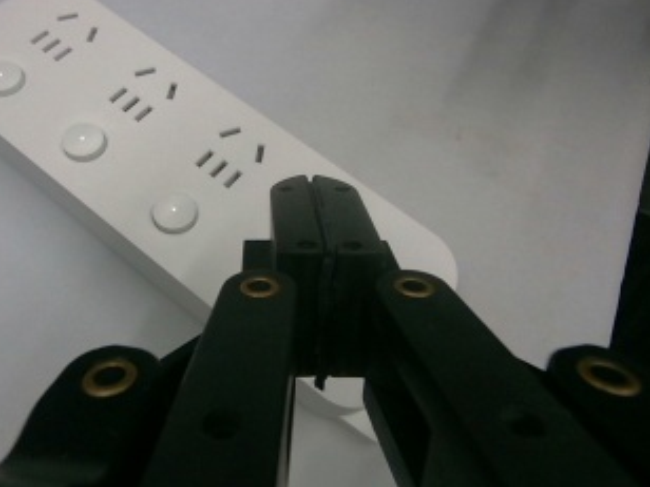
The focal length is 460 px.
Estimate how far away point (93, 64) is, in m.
0.174
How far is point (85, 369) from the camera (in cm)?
6.2
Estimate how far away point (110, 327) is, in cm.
16.6
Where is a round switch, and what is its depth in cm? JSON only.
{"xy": [174, 209], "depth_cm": 15.1}
